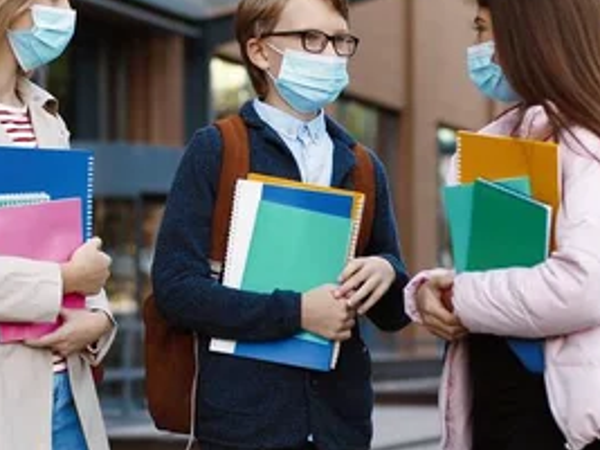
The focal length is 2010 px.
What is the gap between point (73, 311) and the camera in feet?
12.7

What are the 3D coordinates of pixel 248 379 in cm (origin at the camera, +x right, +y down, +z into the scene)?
(-11, 31, 410)

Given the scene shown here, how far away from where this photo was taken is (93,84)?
23.8 m

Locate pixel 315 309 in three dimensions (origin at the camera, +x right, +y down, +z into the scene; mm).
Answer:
(31, 169, 4032)

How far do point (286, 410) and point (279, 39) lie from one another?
2.57 feet

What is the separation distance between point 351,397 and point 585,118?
0.75 m

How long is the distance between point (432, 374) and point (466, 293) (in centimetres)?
2723

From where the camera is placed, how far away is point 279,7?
4263mm

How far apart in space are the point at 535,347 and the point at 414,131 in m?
28.6

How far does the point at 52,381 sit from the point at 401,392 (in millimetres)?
20316

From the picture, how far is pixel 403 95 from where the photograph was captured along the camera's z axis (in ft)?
106

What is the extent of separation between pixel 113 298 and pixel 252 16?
1501 cm

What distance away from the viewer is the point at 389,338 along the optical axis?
104 feet

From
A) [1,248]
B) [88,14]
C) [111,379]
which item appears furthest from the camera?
[88,14]

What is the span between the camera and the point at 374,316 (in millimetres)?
4304

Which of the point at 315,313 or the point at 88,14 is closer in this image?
the point at 315,313

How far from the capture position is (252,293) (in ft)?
13.3

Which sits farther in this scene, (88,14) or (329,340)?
(88,14)

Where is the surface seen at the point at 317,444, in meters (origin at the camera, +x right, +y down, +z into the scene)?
(0.04, 0.45, 4.09)

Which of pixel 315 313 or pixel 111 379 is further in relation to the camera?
pixel 111 379

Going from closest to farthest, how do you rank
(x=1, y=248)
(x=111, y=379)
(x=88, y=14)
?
(x=1, y=248) → (x=111, y=379) → (x=88, y=14)

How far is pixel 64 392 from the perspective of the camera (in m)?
3.93

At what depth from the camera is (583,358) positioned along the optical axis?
393cm
